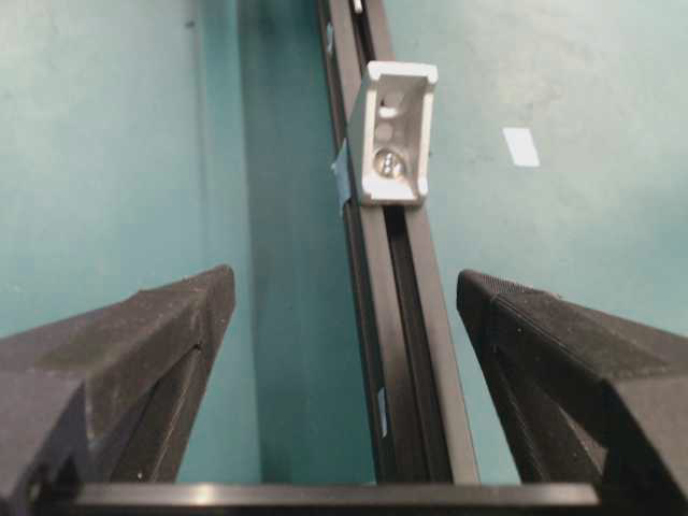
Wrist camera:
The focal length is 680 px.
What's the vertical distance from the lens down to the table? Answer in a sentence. It's 18.7 cm up.
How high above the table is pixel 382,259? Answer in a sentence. It's 3.6 cm up.
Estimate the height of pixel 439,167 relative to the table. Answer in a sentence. It's 0.0 cm up.
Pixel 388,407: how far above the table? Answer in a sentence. Its height is 3.6 cm.
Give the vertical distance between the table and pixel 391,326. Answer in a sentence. Its height is 3.6 cm.
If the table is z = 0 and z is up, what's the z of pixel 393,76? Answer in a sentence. Its height is 6.1 cm.
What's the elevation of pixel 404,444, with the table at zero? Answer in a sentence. Its height is 3.6 cm.
